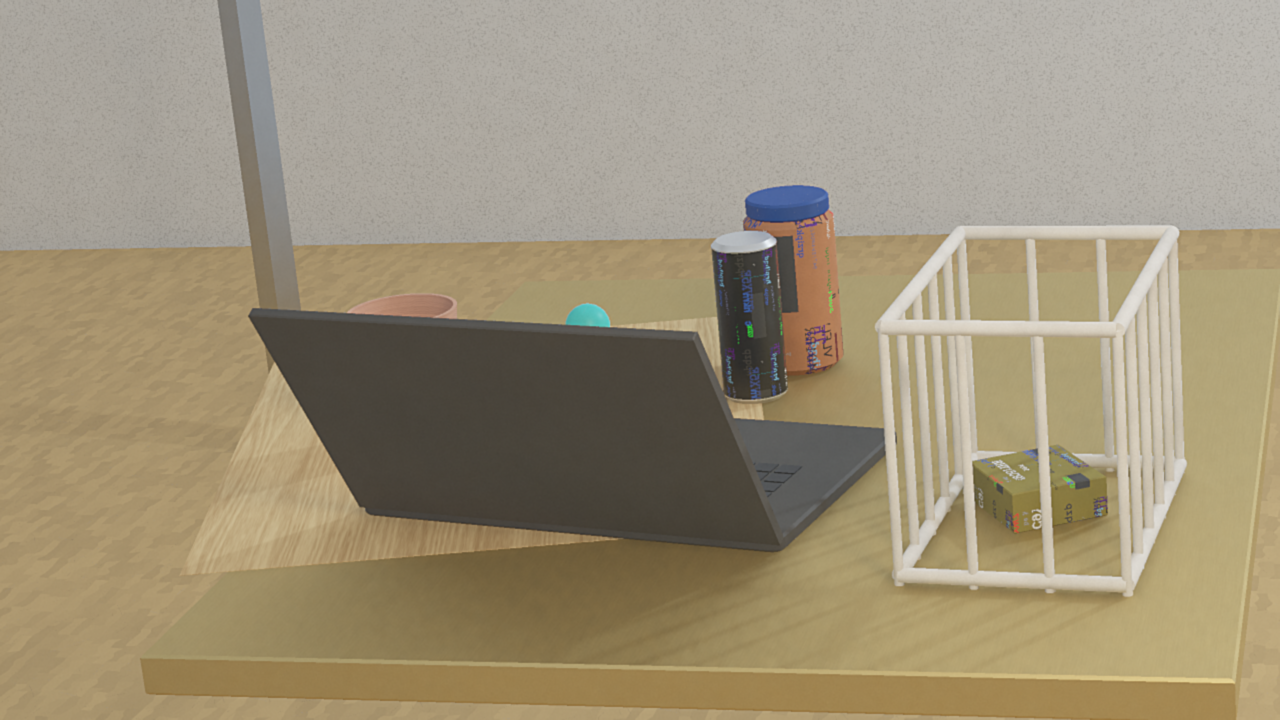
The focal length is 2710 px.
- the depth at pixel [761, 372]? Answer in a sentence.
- The image puts pixel [761, 372] at a depth of 2.20 metres.
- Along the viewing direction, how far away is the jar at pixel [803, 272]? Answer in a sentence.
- The distance between the camera and the jar at pixel [803, 272] comes out to 2.24 metres.
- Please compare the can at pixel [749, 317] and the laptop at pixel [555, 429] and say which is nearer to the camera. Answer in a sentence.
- Out of the can at pixel [749, 317] and the laptop at pixel [555, 429], closest to the camera is the laptop.
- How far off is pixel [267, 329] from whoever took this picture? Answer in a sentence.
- The distance from the camera to pixel [267, 329] is 1.90 metres.
